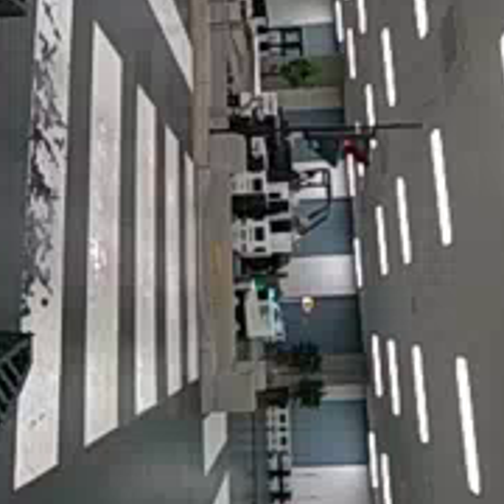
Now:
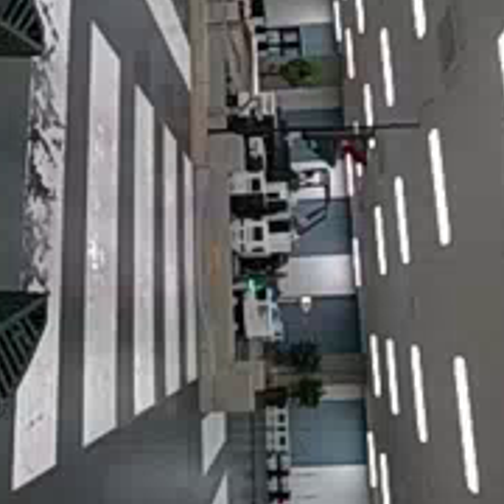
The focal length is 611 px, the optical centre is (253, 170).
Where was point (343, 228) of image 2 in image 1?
[344, 228]
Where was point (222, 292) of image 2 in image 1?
[224, 292]
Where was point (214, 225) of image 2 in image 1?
[215, 225]
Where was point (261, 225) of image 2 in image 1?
[263, 225]
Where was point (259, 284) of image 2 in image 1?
[260, 284]
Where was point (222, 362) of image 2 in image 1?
[224, 362]
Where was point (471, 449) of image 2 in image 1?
[473, 449]
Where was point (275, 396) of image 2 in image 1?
[276, 396]
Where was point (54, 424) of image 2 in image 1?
[56, 423]
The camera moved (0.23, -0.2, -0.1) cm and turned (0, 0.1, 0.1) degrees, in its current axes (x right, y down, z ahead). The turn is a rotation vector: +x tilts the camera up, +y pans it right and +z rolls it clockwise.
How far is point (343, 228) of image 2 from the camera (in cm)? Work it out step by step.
Same point in image 1: (344, 228)
Lens distortion: small
Without the rotation = (344, 228) rotated by (0, -0.1, -0.1) degrees = (343, 228)
Disparity in x = 343 - 343 = 0 px, too small to triangulate
Depth by eye ≈ 1426.8 cm
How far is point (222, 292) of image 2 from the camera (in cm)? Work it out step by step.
Same point in image 1: (224, 292)
Lens distortion: small
Without the rotation = (224, 292) rotated by (0, -0.1, -0.1) degrees = (223, 292)
Disparity in x = 223 - 222 = 1 px, too small to triangulate
Depth by eye ≈ 742.5 cm
